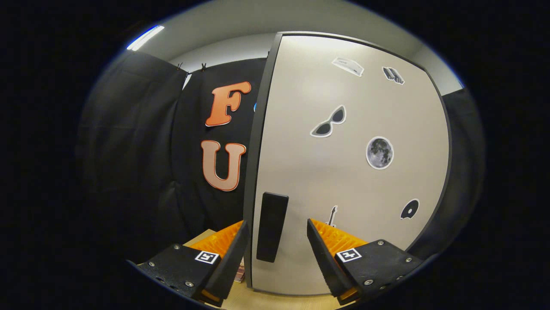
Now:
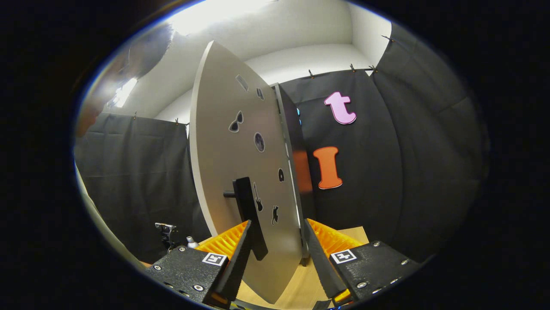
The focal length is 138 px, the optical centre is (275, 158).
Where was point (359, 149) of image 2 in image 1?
hidden
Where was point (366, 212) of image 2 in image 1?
hidden
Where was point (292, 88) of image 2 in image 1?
hidden
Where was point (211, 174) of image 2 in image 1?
moved
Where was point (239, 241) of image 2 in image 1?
on the gripper
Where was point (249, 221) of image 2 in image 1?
on the gripper
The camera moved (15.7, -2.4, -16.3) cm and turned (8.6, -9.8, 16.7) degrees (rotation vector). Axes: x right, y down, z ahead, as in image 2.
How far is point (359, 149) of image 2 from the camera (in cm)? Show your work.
Match in image 1: hidden, so can't triangulate
Depth by eye ≈ 67.7 cm
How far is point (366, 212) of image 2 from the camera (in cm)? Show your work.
Match in image 1: hidden, so can't triangulate
Depth by eye ≈ 63.8 cm
